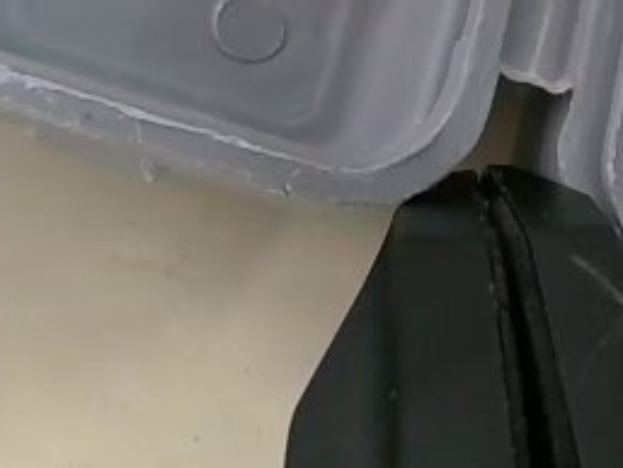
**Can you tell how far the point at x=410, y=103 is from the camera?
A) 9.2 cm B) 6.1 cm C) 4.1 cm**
A

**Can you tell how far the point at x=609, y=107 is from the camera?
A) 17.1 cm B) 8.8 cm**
B

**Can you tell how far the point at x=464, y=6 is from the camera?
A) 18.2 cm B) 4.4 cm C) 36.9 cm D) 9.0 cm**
D

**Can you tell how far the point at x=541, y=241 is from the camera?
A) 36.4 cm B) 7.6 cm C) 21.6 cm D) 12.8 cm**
B

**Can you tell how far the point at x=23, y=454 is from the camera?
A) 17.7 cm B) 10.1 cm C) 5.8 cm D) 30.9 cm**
B

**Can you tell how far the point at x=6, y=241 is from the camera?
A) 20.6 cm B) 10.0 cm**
B

